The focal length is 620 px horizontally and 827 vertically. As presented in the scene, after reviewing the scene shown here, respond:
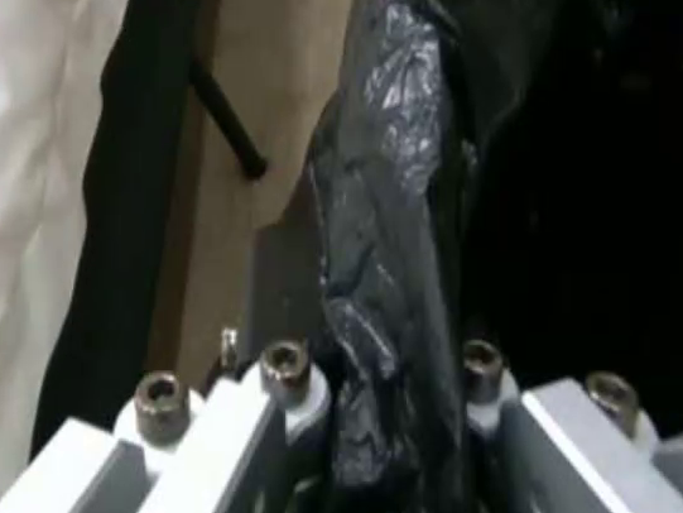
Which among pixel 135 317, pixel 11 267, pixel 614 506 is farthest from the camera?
pixel 135 317

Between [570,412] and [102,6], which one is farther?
[102,6]

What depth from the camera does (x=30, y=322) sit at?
308mm

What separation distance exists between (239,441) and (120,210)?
416mm

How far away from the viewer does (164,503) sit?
0.074 meters

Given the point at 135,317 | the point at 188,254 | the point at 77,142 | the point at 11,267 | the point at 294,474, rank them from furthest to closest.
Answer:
the point at 188,254
the point at 135,317
the point at 77,142
the point at 11,267
the point at 294,474

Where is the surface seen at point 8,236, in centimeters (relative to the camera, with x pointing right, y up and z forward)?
(-16.3, 0.7, 28.7)

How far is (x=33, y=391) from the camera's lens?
30.9cm

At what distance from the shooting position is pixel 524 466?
0.303 ft

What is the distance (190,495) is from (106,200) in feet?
1.349

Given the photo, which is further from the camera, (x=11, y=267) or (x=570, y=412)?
(x=11, y=267)

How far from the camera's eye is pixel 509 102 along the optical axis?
121 mm

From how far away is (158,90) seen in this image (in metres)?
0.552

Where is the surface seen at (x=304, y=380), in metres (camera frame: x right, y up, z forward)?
(-0.006, -0.014, 0.096)

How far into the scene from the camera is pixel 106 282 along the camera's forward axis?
433 millimetres

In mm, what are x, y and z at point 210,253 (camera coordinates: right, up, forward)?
(-169, 4, 776)

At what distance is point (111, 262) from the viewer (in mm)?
444

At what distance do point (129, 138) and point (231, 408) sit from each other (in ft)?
1.459

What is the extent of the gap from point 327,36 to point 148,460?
0.823 metres

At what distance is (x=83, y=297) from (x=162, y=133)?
0.578ft

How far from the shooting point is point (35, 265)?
0.310 m

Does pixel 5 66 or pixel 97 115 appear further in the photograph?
pixel 97 115

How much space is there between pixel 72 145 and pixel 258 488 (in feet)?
1.060
